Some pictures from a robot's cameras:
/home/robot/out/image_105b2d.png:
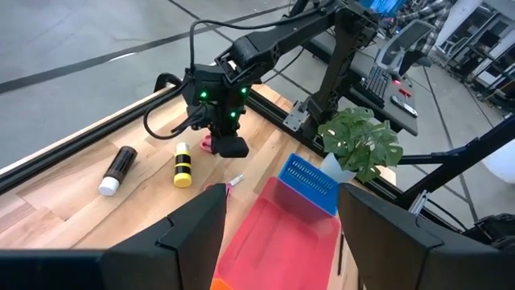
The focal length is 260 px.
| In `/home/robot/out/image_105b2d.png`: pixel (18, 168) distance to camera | 16.5 in |
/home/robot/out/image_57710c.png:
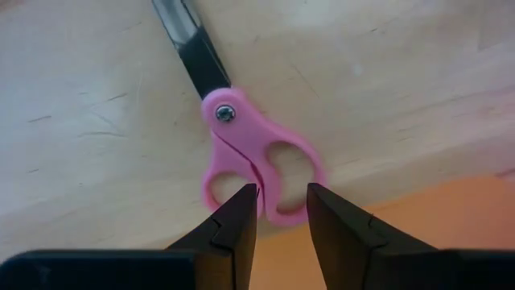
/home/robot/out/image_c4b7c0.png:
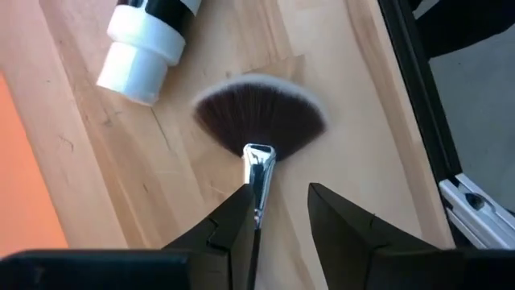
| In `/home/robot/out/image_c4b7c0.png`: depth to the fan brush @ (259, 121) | 5.4 in |
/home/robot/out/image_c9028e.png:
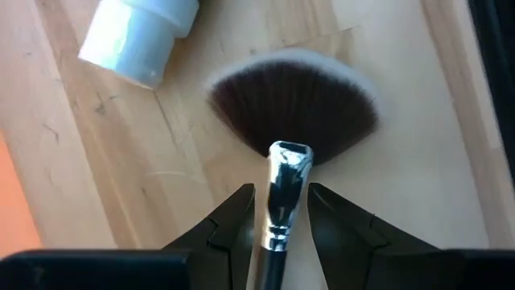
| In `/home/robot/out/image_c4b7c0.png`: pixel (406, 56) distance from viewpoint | 6.4 in |
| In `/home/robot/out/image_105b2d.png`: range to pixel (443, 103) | 186.4 in |
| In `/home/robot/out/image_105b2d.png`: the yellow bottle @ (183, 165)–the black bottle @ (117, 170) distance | 4.7 in |
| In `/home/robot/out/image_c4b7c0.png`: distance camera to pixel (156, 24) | 4.4 in |
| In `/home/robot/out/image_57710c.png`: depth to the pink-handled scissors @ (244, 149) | 4.3 in |
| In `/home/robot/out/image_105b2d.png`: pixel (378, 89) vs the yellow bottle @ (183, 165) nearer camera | the yellow bottle @ (183, 165) |
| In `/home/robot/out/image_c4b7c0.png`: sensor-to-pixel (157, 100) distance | 5.5 in |
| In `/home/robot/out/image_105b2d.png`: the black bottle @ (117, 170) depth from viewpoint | 18.4 in |
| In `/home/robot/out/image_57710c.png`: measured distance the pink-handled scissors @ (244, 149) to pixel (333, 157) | 1.6 in |
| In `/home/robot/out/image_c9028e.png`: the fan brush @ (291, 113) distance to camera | 3.9 in |
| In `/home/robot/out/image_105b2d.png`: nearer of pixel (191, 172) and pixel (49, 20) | pixel (191, 172) |
